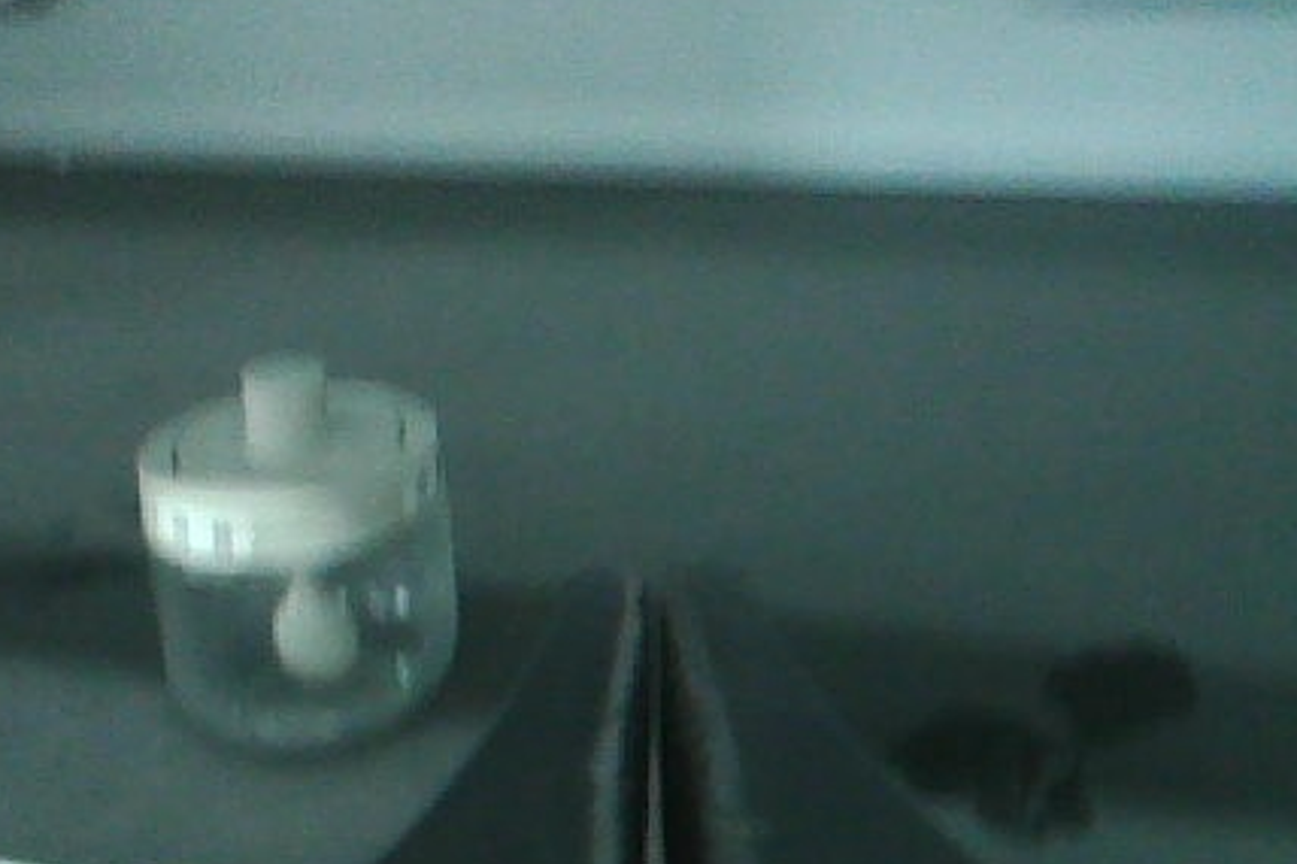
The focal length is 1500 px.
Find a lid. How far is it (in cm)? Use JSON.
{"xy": [295, 471], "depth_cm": 39.0}
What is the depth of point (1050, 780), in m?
0.391
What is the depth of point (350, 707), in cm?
40.5
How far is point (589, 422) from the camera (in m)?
0.626
